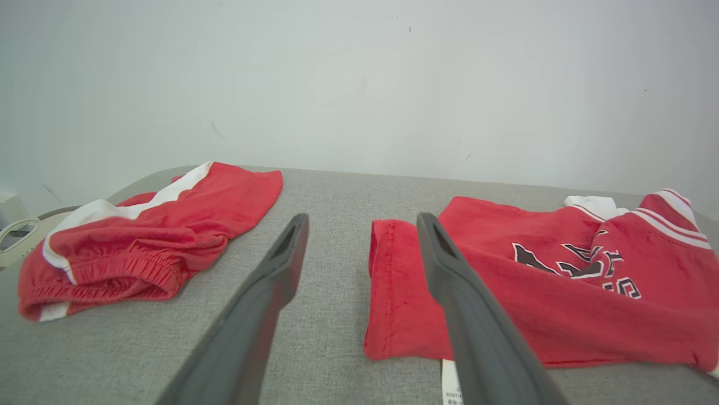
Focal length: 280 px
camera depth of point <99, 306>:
19.9 centimetres.
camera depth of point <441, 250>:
8.4 centimetres.
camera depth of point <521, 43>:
53.3 centimetres.
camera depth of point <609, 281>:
23.4 centimetres.
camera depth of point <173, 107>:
55.3 centimetres.
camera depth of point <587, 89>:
57.5 centimetres.
